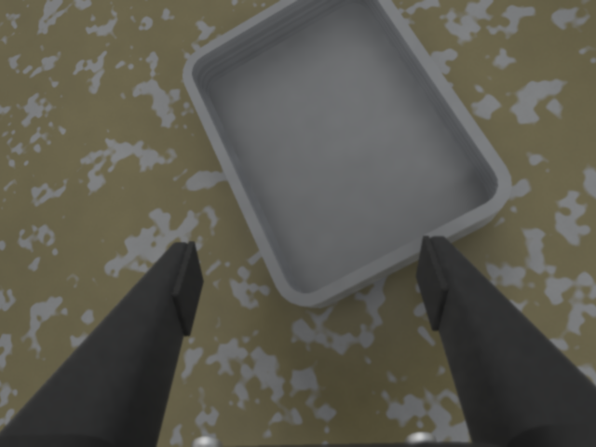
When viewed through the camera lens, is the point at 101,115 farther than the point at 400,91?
Yes

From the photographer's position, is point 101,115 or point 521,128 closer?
point 521,128

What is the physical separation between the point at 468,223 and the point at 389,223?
0.100ft

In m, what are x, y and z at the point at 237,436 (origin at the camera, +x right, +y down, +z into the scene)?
(-0.022, 0.078, 0.158)

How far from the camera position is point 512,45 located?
0.17 metres

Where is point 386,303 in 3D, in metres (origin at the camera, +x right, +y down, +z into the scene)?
(0.032, 0.029, 0.157)

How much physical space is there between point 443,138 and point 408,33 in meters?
0.04

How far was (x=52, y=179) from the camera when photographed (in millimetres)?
204

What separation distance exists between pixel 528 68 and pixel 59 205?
206mm

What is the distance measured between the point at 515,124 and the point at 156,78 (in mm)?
156

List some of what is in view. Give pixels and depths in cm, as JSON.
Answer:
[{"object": "tray", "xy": [341, 143], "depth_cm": 17.1}]

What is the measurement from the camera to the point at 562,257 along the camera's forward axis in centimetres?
14.6

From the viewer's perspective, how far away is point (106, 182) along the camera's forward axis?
0.20 meters

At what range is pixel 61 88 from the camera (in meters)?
0.22

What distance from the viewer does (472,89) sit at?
0.547 feet

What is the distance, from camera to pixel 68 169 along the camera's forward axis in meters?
0.20

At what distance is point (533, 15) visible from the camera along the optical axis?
0.550 ft

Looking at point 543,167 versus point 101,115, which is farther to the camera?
point 101,115
